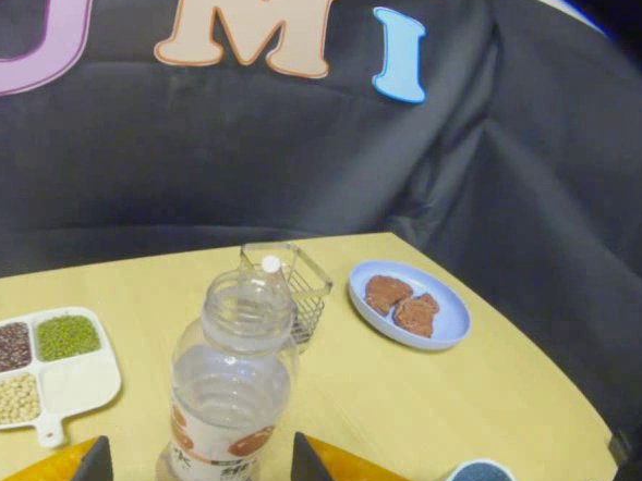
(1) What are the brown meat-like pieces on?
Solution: A light blue plate
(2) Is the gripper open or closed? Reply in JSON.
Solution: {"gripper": "open"}
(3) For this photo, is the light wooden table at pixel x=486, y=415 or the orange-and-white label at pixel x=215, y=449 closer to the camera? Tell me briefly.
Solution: The orange-and-white label, it seems.
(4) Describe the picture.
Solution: A gripper's orange-and-black fingers reach toward a clear plastic bottle on a pale table, with a divided dish of beans and grains, a small basket and a blue plate of brown meat-like pieces nearby, in front of a black backdrop with colourful letters.
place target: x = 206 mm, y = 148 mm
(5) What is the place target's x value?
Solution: 206 mm
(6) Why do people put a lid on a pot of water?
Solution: To make it boil faster
